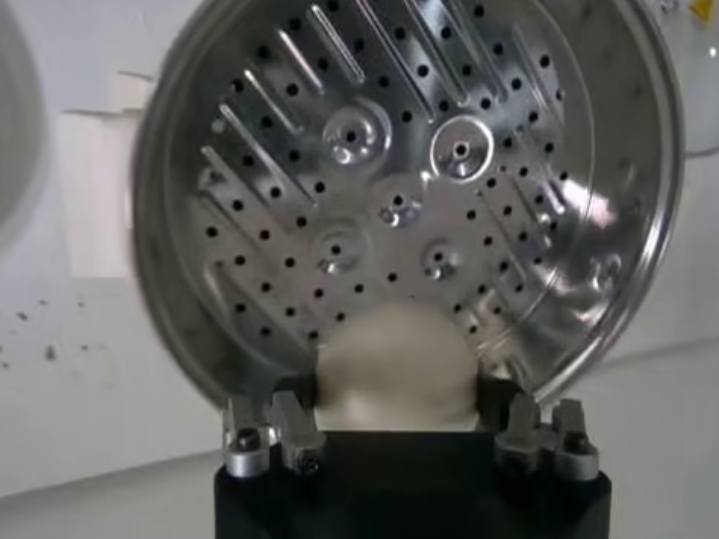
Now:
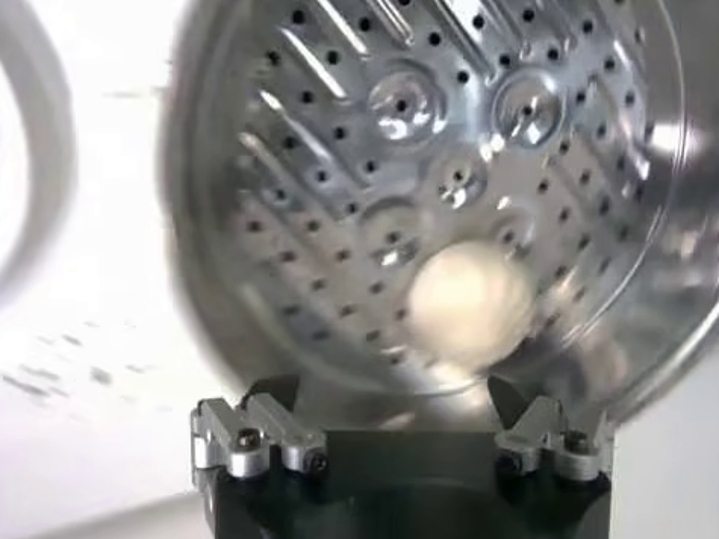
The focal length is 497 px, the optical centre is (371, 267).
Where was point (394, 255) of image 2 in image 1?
[335, 265]
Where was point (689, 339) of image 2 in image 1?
[579, 356]
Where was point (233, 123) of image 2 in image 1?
[199, 137]
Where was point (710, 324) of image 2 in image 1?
[595, 345]
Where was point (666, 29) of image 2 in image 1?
[582, 92]
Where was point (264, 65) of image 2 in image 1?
[230, 91]
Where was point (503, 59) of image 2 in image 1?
[442, 105]
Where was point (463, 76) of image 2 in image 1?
[407, 116]
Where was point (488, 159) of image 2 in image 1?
[424, 188]
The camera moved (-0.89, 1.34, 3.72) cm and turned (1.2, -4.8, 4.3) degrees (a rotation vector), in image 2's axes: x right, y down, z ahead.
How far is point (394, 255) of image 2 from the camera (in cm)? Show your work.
Match in image 1: (335, 265)
Lens distortion: small
Corrected for the turn = (335, 265) rotated by (-1.2, 4.8, -4.3) degrees = (377, 277)
Shift in y = 277 - 255 = 22 px
Pixels from centre = 277 - 267 = 10 px
Depth = (focal length * move down - pixels from centre * move ahead) / shift = (497 * 1.34 - 10 * 3.72) / 22 = (665.98 - 37.2) / 22 = 628.78 / 22 = 28.6 cm
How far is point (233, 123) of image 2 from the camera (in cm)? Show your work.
Match in image 1: (199, 137)
Lens distortion: small
Corrected for the turn = (199, 137) rotated by (-1.2, 4.8, -4.3) degrees = (237, 163)
Shift in y = 163 - 123 = 40 px
Pixels from centre = 163 - 267 = -104 px
Depth = (focal length * move down - pixels from centre * move ahead) / shift = (497 * 1.34 - (-104) * 3.72) / 40 = (665.98 - (-386.88)) / 40 = 1052.86 / 40 = 26.3 cm
